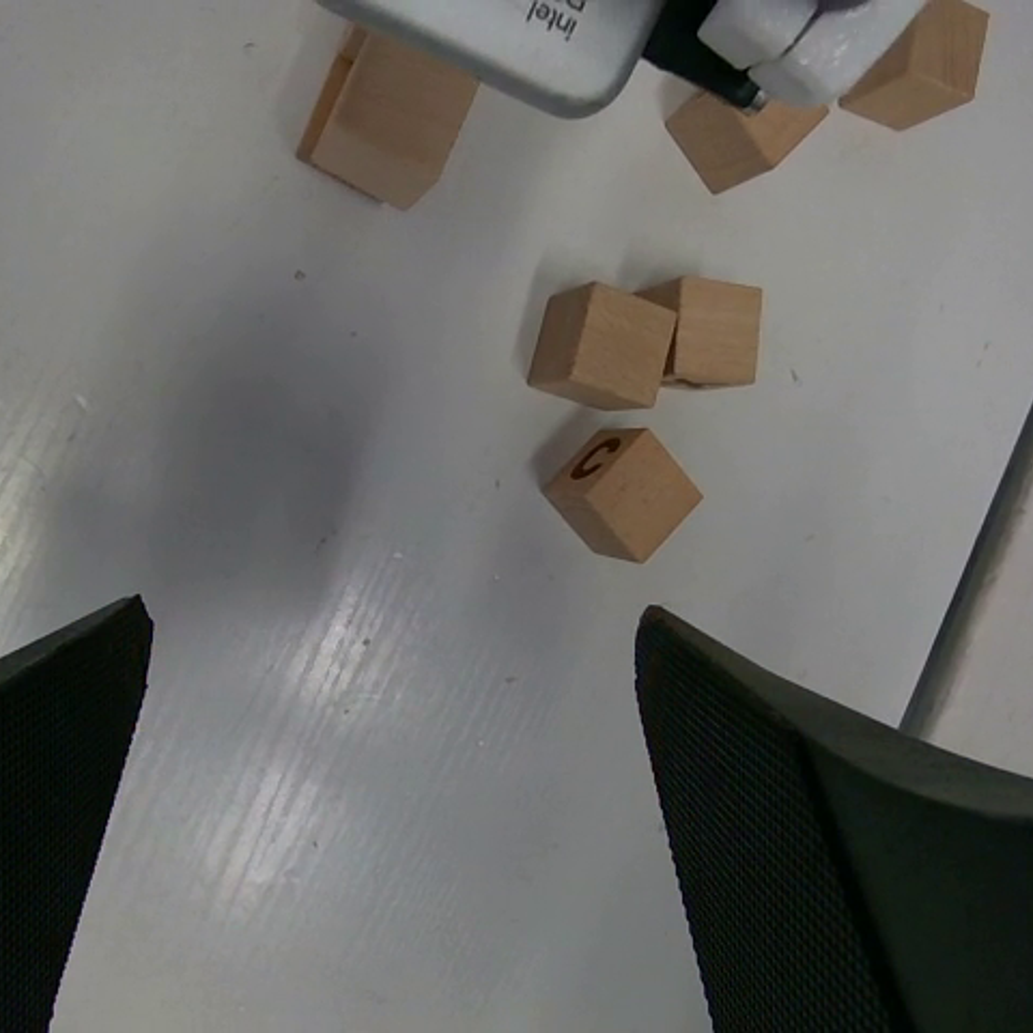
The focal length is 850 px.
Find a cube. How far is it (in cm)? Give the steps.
Location: (623, 493)
Endpoints: (580, 450), (667, 537)
Size in pixels = √((667 − 580)² + (537 − 450)²) = 123 px
Real size ≈ 3.8 cm
Depth = focal length × real size / size in pixels = 850 × 3.8 / 123 = 26.3 cm
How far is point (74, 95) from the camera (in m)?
0.222
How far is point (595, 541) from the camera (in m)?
0.268
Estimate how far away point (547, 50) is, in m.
0.091
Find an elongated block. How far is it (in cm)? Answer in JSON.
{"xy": [392, 106], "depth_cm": 20.4}
